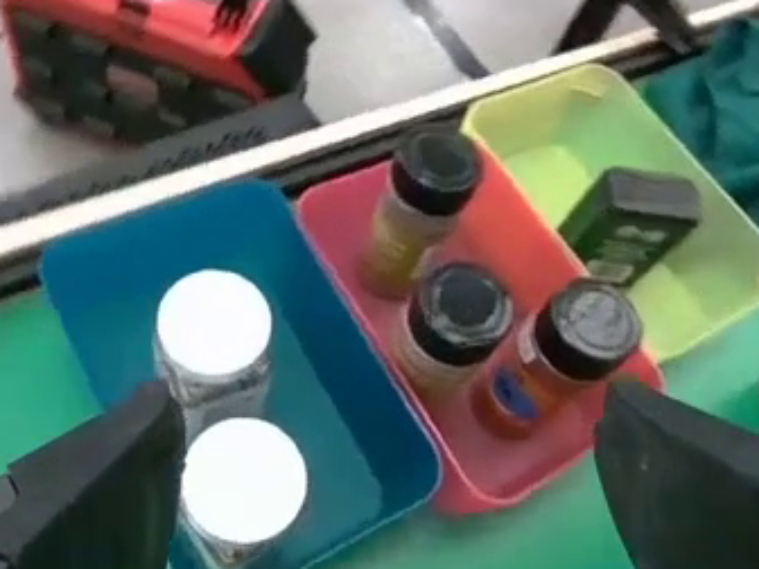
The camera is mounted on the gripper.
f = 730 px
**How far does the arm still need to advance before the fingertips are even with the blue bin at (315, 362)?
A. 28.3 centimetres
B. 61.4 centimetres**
A.

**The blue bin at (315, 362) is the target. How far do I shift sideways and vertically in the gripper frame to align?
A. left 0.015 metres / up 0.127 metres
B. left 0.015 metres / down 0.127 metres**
B.

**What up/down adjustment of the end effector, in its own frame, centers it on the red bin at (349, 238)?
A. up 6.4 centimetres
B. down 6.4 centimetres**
B.

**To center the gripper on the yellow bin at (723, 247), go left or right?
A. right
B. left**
A.

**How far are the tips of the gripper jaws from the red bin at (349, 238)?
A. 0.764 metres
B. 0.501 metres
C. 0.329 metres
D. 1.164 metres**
C.

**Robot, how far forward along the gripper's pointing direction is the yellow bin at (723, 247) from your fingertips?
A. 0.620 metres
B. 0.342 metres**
B.

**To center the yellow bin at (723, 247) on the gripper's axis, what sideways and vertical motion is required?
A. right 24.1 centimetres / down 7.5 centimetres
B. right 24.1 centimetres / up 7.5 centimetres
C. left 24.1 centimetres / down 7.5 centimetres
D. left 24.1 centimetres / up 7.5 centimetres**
A.

